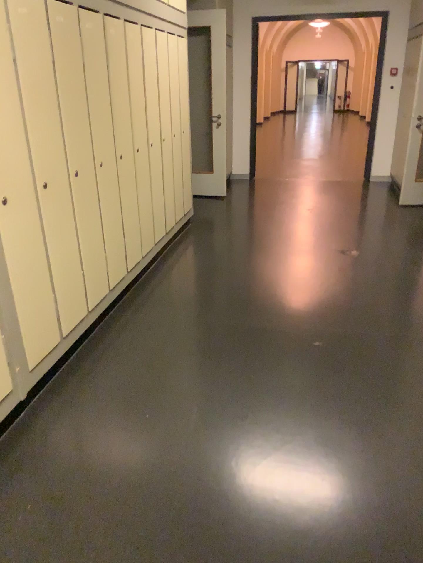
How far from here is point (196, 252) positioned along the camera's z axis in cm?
411

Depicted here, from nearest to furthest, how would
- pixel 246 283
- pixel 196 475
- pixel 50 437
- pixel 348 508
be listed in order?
pixel 348 508 → pixel 196 475 → pixel 50 437 → pixel 246 283

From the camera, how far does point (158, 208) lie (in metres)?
3.84

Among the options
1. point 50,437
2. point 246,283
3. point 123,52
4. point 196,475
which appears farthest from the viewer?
point 246,283

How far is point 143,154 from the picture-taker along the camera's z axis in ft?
11.1

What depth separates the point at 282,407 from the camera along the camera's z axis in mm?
2160

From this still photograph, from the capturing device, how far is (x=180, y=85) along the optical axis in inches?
171

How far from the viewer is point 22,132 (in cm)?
195

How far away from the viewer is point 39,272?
215 centimetres

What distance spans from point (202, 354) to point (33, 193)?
1217 millimetres

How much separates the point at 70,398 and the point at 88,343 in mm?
515

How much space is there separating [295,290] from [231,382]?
3.96 feet

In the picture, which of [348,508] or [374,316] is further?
[374,316]

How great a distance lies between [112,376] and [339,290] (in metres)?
1.77

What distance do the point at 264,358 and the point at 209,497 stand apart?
969mm

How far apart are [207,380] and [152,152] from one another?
6.44ft

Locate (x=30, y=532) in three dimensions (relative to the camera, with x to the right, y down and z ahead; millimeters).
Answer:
(-603, 864, 1566)

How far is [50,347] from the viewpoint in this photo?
91.3 inches

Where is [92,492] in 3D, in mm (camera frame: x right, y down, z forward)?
(-436, 805, 1724)

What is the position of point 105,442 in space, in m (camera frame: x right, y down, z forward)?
(-0.44, 0.70, 1.96)

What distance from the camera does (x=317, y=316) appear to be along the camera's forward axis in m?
2.99

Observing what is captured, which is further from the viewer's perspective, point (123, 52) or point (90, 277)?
point (123, 52)

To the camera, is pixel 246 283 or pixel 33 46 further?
pixel 246 283
